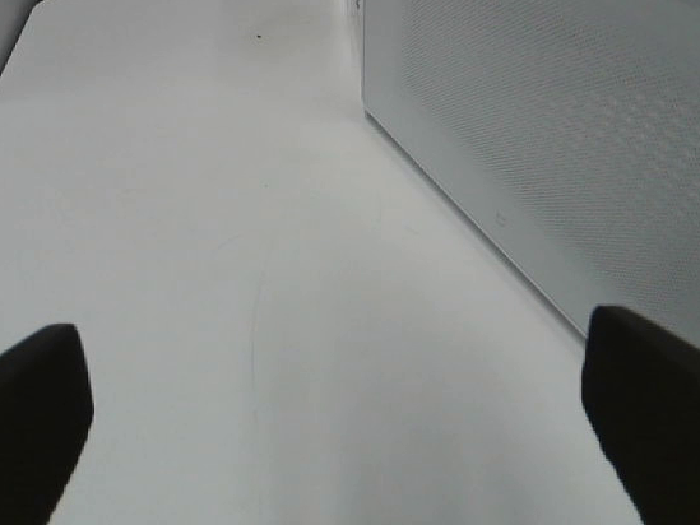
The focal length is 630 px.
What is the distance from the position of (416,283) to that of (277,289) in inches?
3.75

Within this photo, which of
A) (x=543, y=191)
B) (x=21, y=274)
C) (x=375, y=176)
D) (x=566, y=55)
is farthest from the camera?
(x=375, y=176)

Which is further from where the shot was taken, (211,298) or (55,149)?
(55,149)

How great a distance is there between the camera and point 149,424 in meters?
0.374

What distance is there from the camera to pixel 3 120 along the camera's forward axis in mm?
545

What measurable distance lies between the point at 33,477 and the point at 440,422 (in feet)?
0.971

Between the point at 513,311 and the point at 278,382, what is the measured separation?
0.159 meters

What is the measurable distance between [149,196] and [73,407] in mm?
394

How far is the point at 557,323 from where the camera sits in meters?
0.414

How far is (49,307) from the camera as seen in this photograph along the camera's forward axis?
1.393 feet

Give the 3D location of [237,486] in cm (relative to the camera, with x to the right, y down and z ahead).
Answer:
(-6.1, 12.2, 35.3)

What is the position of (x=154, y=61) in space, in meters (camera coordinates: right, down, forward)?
(-0.189, -0.194, 0.597)

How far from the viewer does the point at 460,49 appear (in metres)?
0.378

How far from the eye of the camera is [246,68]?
58.9cm

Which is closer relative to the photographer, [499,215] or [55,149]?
[499,215]

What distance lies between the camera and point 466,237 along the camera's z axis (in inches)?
18.05

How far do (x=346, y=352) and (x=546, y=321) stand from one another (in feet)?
0.431

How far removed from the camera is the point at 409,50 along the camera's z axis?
1.409 ft

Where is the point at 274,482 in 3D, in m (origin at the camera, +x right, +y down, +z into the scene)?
(-0.041, 0.120, 0.354)

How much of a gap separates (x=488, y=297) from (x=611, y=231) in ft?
0.365

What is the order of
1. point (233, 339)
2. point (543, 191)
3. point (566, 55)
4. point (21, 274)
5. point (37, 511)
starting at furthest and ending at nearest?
point (21, 274) > point (233, 339) > point (543, 191) > point (566, 55) > point (37, 511)

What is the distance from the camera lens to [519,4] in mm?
318

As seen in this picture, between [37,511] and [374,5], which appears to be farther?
[374,5]
